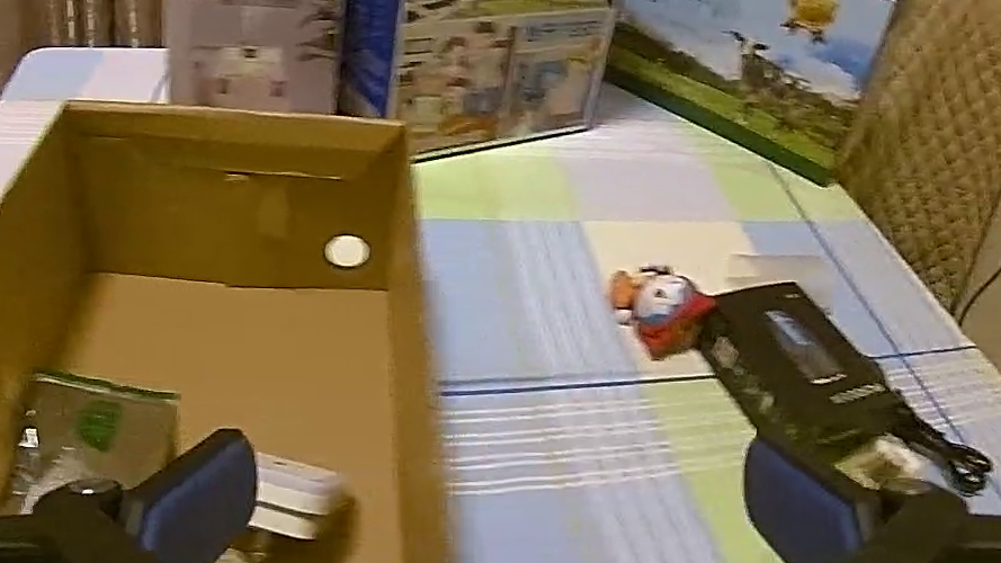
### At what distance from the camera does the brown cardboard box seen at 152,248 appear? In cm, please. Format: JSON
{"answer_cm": 51.2}

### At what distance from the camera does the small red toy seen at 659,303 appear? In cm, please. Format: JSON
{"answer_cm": 54.4}

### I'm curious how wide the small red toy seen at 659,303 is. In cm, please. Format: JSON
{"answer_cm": 4.8}

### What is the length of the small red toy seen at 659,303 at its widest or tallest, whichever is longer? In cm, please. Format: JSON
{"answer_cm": 7.4}

